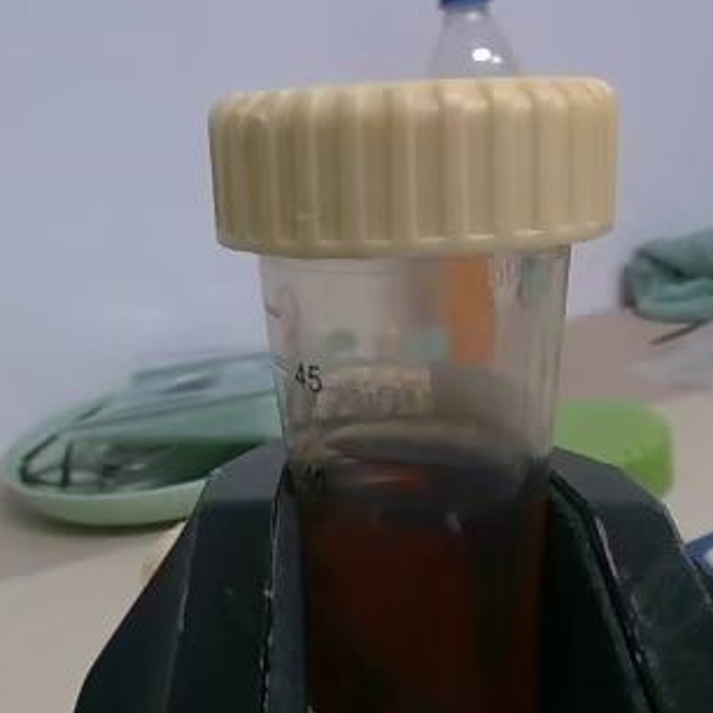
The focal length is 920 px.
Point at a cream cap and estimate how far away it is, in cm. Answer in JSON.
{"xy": [448, 166], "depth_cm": 6.6}
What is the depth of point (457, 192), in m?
0.07
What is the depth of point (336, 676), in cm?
8.3
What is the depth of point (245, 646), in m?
0.06
